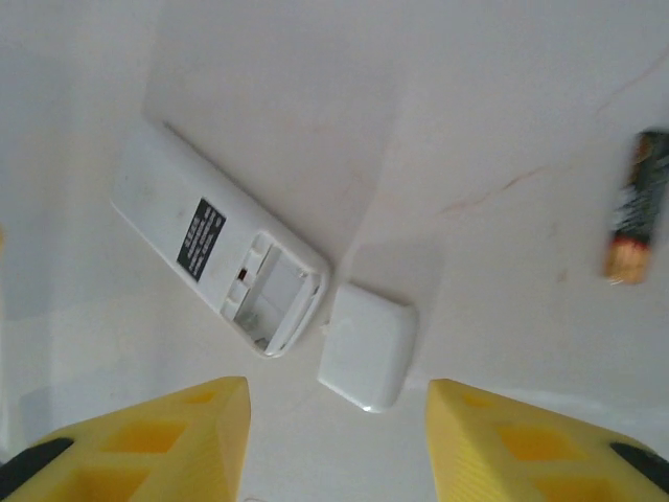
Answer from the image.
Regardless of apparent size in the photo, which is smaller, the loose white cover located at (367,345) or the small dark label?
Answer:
the small dark label
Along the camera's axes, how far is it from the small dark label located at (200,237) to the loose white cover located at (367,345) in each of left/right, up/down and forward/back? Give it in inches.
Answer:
right: 2.9 inches; down: 1.7 inches; back: 0.8 inches
